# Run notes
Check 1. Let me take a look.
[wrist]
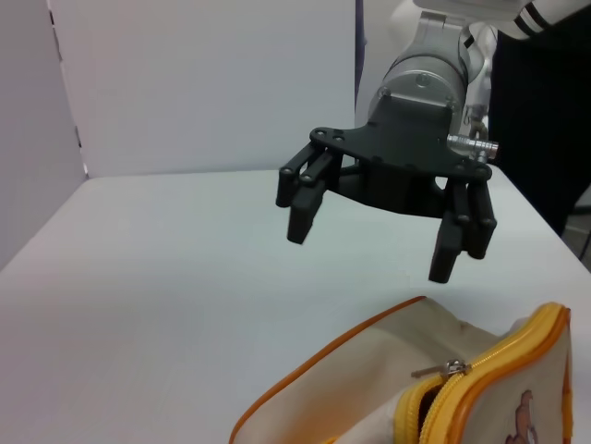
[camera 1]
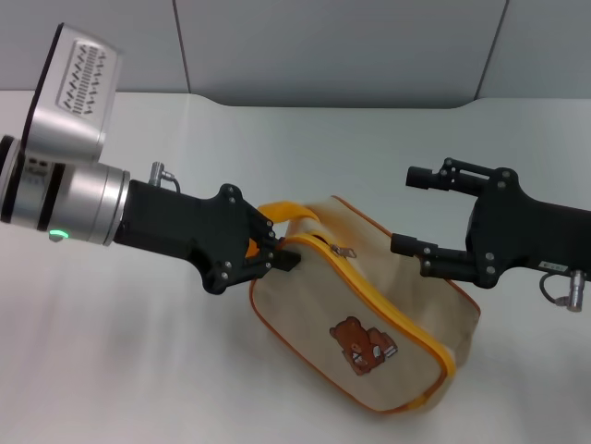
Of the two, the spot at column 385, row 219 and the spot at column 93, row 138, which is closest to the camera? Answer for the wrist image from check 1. spot at column 385, row 219
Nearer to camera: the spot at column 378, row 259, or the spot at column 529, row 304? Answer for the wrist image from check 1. spot at column 529, row 304
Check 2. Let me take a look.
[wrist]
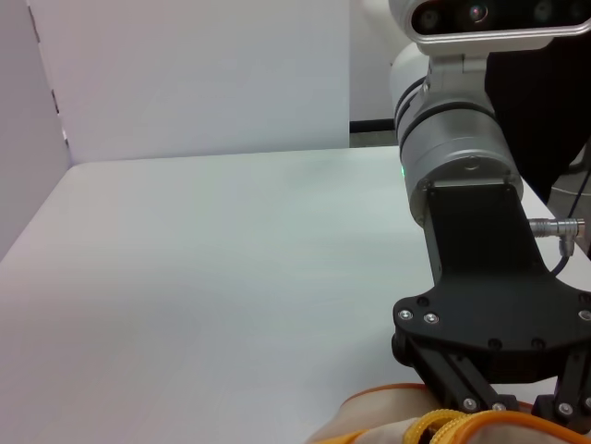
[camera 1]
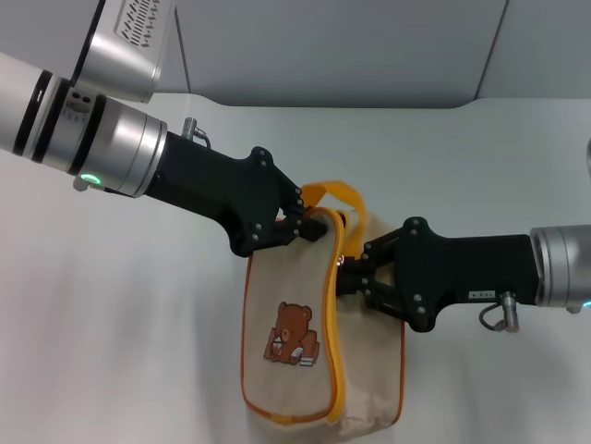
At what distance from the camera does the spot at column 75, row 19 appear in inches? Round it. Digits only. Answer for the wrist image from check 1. 30
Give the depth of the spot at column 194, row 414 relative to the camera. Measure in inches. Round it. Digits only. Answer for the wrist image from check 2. 17
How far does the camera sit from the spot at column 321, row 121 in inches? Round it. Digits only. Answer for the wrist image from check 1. 33
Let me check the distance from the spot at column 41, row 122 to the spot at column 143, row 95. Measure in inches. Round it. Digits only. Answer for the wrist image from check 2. 5
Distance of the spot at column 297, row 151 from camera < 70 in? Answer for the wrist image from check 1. Yes.
